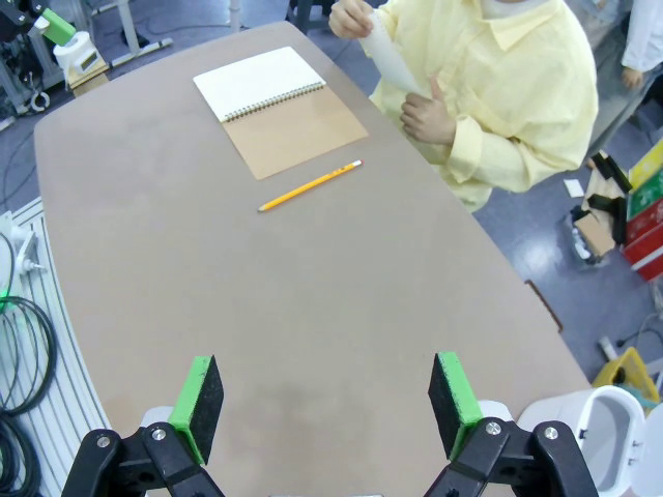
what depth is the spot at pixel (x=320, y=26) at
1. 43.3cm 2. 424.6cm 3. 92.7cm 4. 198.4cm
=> 4
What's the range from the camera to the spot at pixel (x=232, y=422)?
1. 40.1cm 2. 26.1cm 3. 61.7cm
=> 1
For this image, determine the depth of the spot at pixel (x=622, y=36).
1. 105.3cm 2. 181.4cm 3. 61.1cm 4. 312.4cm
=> 1
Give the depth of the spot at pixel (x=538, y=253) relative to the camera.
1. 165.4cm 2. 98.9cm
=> 1
